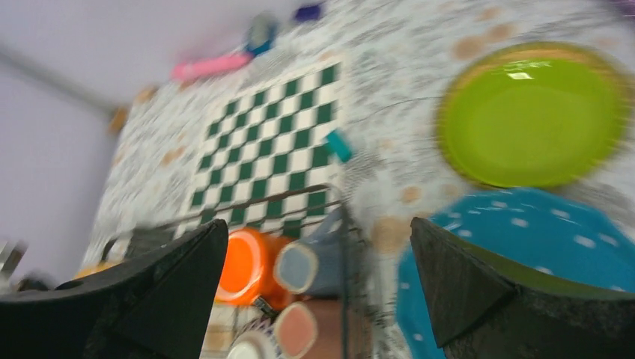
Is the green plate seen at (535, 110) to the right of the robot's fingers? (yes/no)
Yes
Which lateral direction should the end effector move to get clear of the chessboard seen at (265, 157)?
right
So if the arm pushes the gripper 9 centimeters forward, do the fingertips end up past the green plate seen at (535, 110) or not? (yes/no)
No
